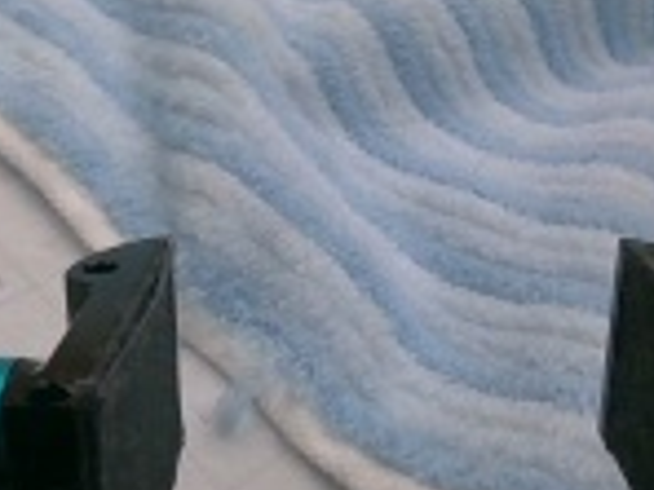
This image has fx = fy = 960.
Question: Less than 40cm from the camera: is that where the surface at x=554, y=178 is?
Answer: Yes.

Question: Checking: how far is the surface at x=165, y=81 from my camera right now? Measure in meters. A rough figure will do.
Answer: 0.18m.

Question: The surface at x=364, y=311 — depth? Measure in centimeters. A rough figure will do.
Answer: 16cm.

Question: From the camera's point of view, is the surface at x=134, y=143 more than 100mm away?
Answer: Yes.

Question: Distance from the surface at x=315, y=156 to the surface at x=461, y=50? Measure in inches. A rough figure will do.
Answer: 2in.

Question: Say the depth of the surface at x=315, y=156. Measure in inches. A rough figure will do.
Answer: 7in.

